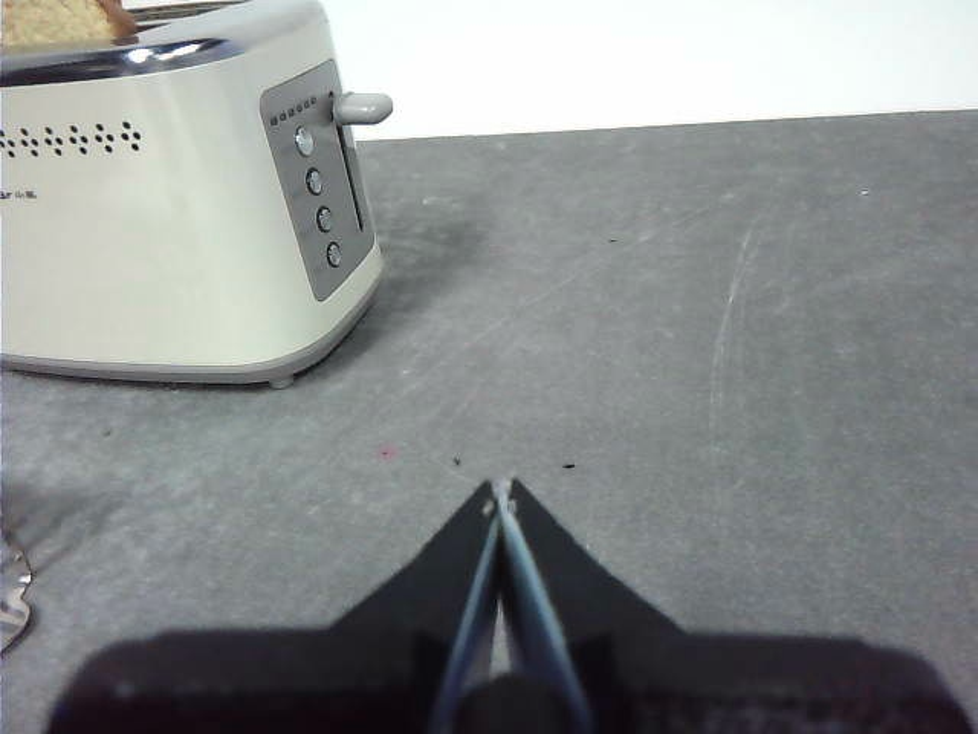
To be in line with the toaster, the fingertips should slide fifteen centimetres to the left.
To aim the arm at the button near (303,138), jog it ten centimetres to the left and five centimetres up.
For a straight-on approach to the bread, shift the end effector twenty-one centimetres to the left and eleven centimetres up.
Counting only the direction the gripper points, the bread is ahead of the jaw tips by twenty-six centimetres.
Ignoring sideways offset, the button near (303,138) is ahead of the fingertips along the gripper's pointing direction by twenty-six centimetres.
